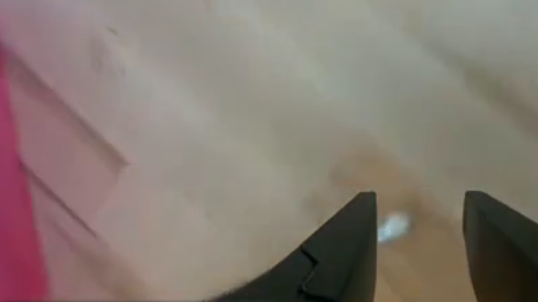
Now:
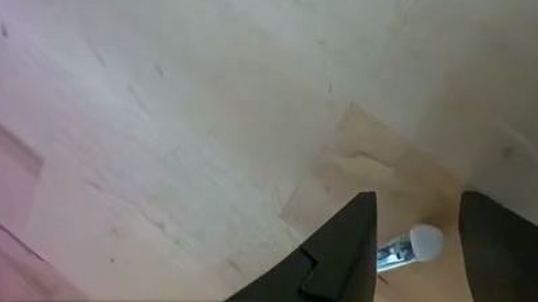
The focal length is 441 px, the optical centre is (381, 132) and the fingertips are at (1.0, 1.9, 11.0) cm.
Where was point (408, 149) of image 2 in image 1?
[399, 168]
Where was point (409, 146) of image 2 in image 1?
[400, 166]
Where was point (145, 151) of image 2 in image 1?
[211, 161]
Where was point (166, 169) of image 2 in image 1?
[223, 174]
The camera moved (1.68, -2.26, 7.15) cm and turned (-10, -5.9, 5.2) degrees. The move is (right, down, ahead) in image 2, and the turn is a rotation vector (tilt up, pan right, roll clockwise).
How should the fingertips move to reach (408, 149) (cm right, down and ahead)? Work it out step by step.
Same point in image 1: (399, 168)
Lens distortion: small
Corrected for the turn = (399, 168) rotated by (10, 5.9, -5.2) degrees = (445, 87)
Parallax in y = 87 - 149 = -62 px
Pixels from centre = 87 - 132 = -45 px
Depth = (focal length * move down - pixels from centre * move ahead) / parallax = (441 * (-2.26) - (-45) * 7.15) / (-62) = (-996.66 - (-321.75)) / (-62) = -674.91 / (-62) = 10.9 cm
Right of the camera = (x - centre x) * depth / focal length = (408 - 381) * 10.9 / 441 = 0.7 cm
Down from the camera = (y - centre y) * depth / focal length = (149 - 132) * 10.9 / 441 = 0.4 cm
Offset = (right, down, depth) - fingertips = (0.7, 0.4, 10.9) - (1.0, 1.9, 11.0) = (-0.3, -1.5, -0.1) cm
Between the fingers? maybe
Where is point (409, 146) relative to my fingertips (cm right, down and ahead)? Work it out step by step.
Same point in image 1: (400, 166)
Lens distortion: small
Corrected for the turn = (400, 166) rotated by (10, 5.9, -5.2) degrees = (446, 85)
Parallax in y = 85 - 146 = -61 px
Pixels from centre = 85 - 132 = -47 px
Depth = (focal length * move down - pixels from centre * move ahead) / parallax = (441 * (-2.26) - (-47) * 7.15) / (-61) = (-996.66 - (-336.05)) / (-61) = -660.61 / (-61) = 10.8 cm
Right of the camera = (x - centre x) * depth / focal length = (409 - 381) * 10.8 / 441 = 0.7 cm
Down from the camera = (y - centre y) * depth / focal length = (146 - 132) * 10.8 / 441 = 0.3 cm
Offset = (right, down, depth) - fingertips = (0.7, 0.3, 10.8) - (1.0, 1.9, 11.0) = (-0.3, -1.6, -0.2) cm
Between the fingers? maybe
